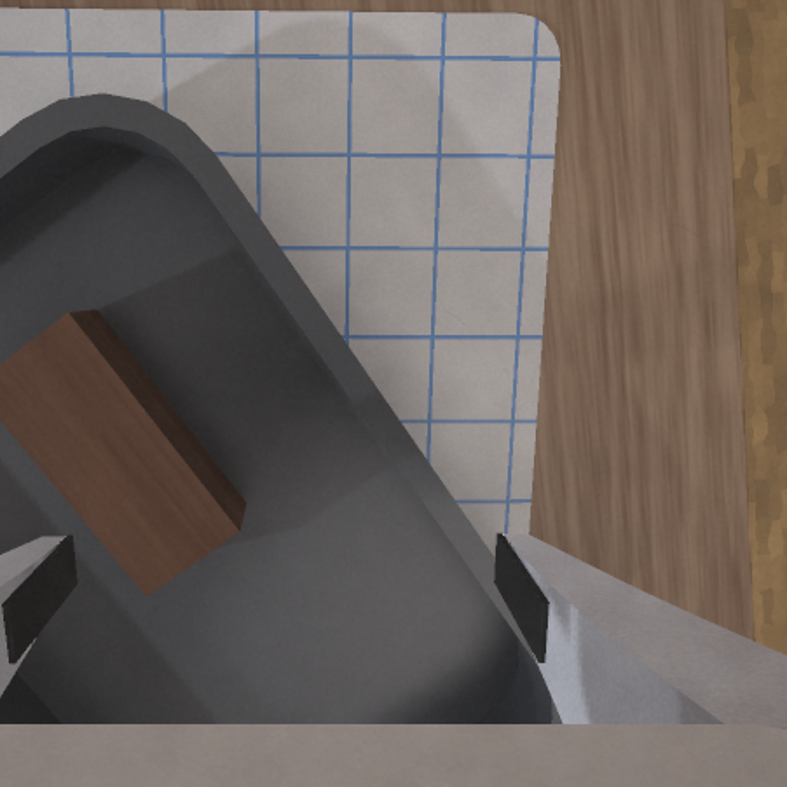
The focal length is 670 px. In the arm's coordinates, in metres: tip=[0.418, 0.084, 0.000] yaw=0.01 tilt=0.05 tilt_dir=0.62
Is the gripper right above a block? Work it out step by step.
Block: at (114, 449)
Where the gripper would land: (287, 482)
Gap right in the image ≈ -0.050 m
Gap up in the image ≈ 0.019 m
Image right, in the arm's axes = (cos(yaw), sin(yaw)) = (cos(0.01), sin(0.01)) = (1.000, 0.010)
Image up, in the arm's axes = (-sin(yaw), cos(yaw)) = (-0.010, 1.000)
Move = gap right × image right + gap up × image up = -0.050 × (1.000, 0.010) + 0.019 × (-0.010, 1.000) = (-0.050, 0.018) m
Goal = tip + move = (0.418, 0.084) + (-0.050, 0.018) = (0.368, 0.102) m
Distance to move = √((-0.050)² + 0.018²) = 0.053 m
Lined up (within 0.02 m)? 0.053 ≥ 0.02, so no
